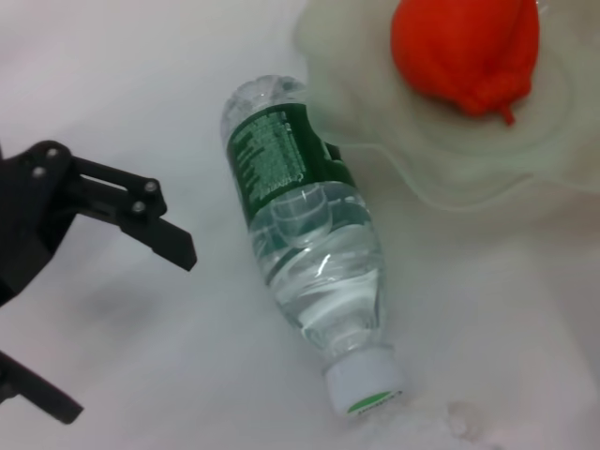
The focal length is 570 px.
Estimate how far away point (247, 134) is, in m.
0.27
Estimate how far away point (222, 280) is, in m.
0.31
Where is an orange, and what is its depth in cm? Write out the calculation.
Pixel: (464, 46)
Opposite edges: (395, 62), (535, 62)
Size in the image = 535 - 395 = 140 px
Physical size ≈ 7.5 cm
Distance = focal length * physical size / size in the image = 570 * 7.5 / 140 = 30.5 cm
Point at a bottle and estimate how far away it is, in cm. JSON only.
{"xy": [310, 253], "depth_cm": 24.0}
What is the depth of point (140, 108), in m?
0.39
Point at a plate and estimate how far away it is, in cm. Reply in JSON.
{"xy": [451, 170], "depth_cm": 30.6}
